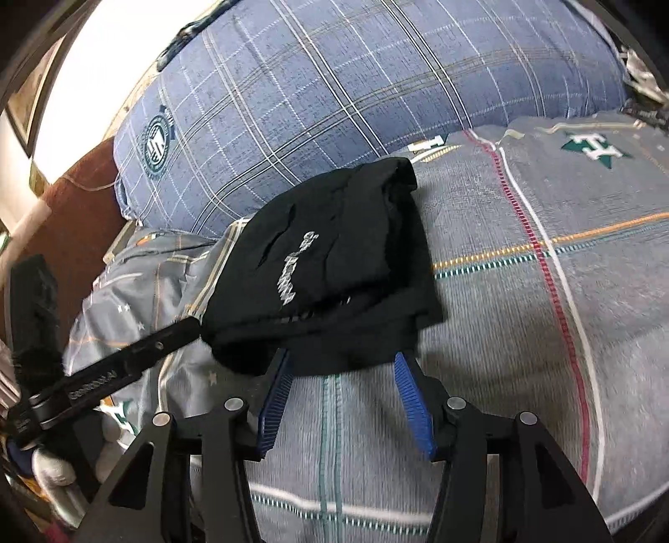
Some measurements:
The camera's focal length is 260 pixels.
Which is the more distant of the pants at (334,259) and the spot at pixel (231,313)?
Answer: The spot at pixel (231,313).
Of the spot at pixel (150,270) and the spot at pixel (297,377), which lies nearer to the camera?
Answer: The spot at pixel (297,377).
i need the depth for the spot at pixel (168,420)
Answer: 6.1 centimetres.
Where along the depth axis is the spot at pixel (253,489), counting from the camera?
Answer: 14.8 centimetres.
